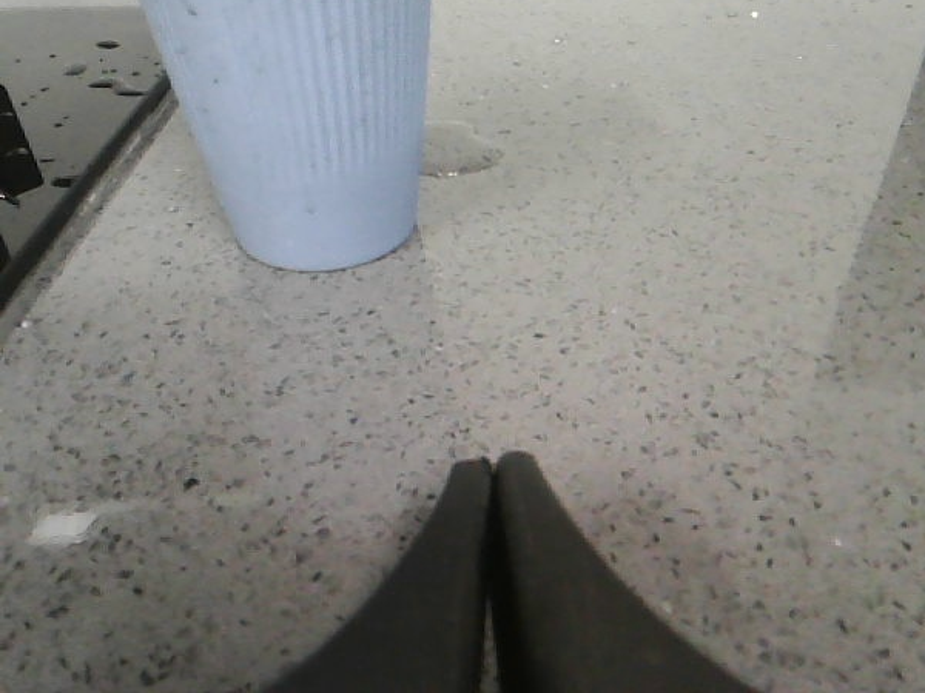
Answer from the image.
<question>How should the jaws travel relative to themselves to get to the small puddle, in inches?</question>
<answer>left: 0.5, up: 1.0, forward: 7.8</answer>
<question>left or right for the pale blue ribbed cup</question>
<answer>left</answer>
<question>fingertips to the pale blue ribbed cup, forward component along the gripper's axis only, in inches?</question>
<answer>3.7</answer>
